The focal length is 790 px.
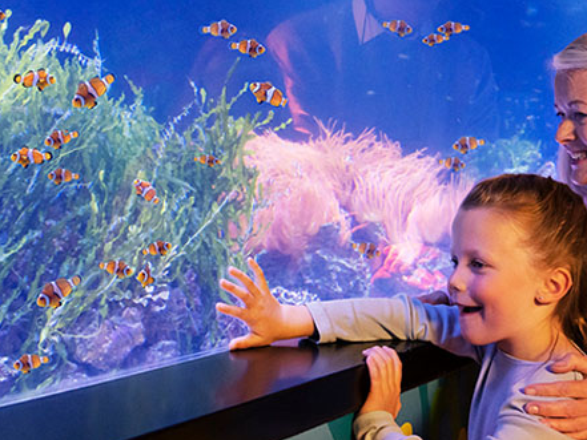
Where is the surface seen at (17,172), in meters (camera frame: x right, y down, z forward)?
(-1.04, -0.18, 2.89)

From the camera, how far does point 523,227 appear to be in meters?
1.72

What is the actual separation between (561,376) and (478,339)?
17cm

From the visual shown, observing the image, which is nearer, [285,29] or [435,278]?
[285,29]

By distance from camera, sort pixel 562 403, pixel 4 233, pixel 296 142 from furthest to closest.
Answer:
pixel 296 142
pixel 4 233
pixel 562 403

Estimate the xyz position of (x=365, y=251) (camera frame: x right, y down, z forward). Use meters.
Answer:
(0.37, 0.17, 4.33)

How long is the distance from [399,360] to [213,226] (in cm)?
161

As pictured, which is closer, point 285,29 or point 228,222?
point 228,222

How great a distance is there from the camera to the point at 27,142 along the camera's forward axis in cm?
296

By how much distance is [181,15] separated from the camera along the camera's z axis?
3429 mm

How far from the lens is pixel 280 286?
373cm

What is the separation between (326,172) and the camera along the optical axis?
4.05 m

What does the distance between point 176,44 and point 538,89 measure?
3.90 meters

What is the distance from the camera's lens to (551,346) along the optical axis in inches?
69.3

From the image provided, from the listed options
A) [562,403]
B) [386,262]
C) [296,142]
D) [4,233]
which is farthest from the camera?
[386,262]

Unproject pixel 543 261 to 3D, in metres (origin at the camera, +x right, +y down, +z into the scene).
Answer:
(0.51, 0.08, 1.73)

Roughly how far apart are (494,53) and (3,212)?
4114 millimetres

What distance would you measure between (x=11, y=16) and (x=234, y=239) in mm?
1323

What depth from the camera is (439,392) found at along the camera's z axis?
2276 millimetres

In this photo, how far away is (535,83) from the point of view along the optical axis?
6.39 meters

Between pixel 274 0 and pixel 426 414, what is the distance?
239 cm

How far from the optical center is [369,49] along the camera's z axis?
14.6ft

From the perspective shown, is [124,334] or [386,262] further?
[386,262]
